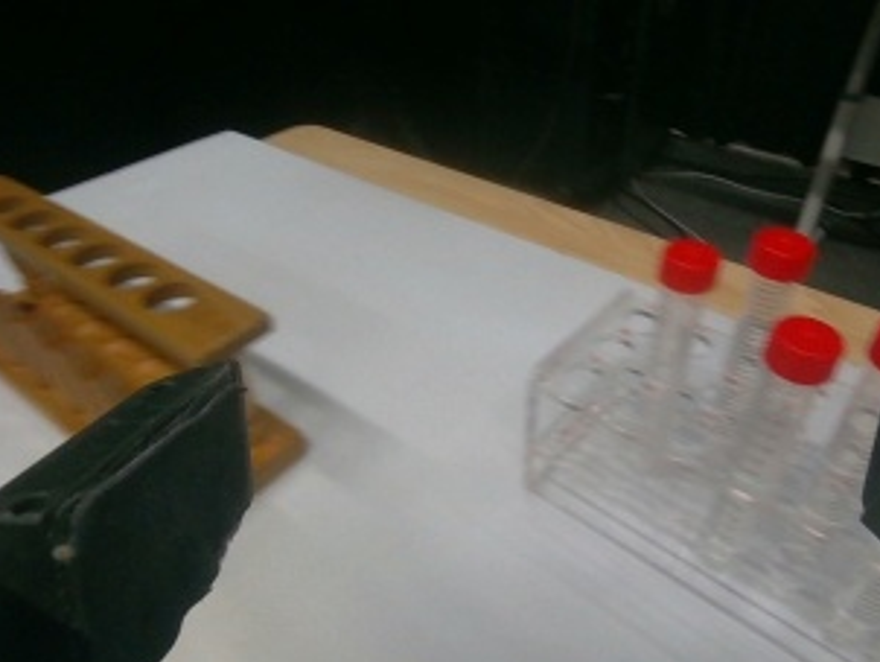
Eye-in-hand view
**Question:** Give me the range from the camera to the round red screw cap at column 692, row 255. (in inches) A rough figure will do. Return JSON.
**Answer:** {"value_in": 9}

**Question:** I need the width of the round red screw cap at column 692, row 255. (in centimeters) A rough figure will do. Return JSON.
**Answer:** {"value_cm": 2}

